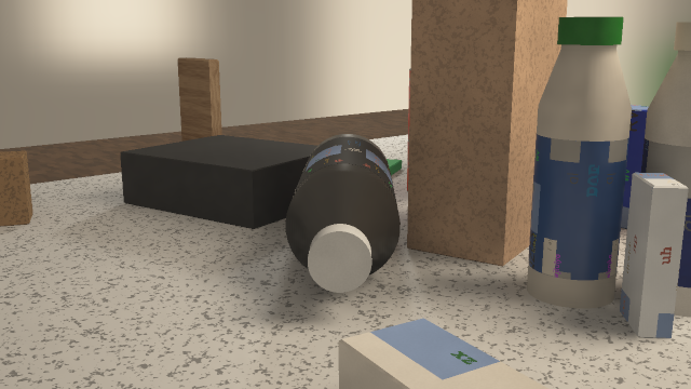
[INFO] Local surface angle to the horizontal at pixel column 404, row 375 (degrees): 0°
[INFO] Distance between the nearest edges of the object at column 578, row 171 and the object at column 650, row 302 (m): 0.009 m
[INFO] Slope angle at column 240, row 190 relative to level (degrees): 90°
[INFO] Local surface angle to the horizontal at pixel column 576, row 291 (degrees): 90°
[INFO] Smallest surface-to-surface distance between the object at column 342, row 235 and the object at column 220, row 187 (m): 0.010 m
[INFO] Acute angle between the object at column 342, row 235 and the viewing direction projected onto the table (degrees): 1°
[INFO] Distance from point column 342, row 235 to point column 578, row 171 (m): 0.119 m
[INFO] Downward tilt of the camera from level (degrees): 13°
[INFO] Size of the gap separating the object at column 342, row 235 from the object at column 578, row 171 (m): 0.069 m
